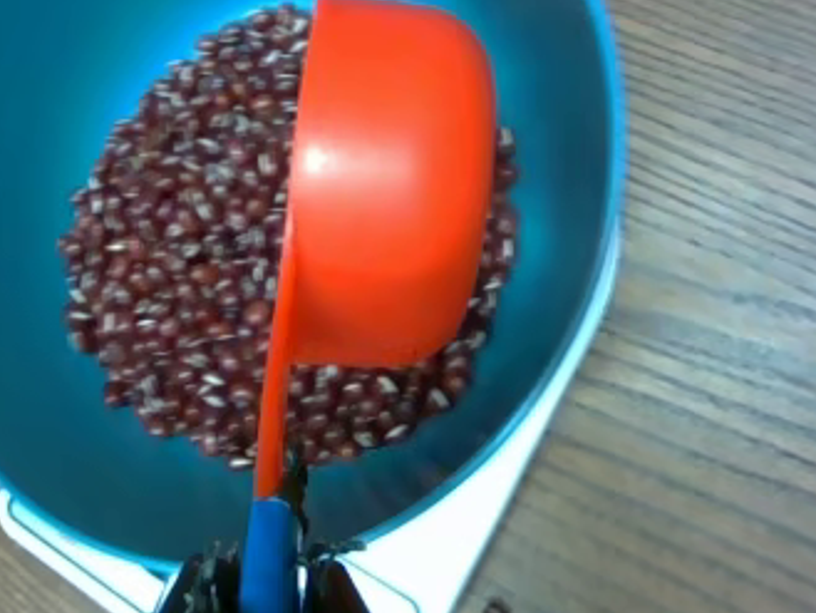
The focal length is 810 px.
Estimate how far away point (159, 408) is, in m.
0.214
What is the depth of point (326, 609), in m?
0.077
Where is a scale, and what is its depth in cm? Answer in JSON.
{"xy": [410, 569], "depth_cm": 22.5}
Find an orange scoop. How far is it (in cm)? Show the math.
Position in the image: (393, 135)
Edge pixels: (285, 244), (474, 267)
Apparent size = √((474 - 285)² + (267 - 244)²) = 190 px
True size ≈ 2.9 cm
Distance = focal length · true size / apparent size = 810 · 2.9 / 190 = 12.4 cm
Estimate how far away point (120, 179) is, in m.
0.234
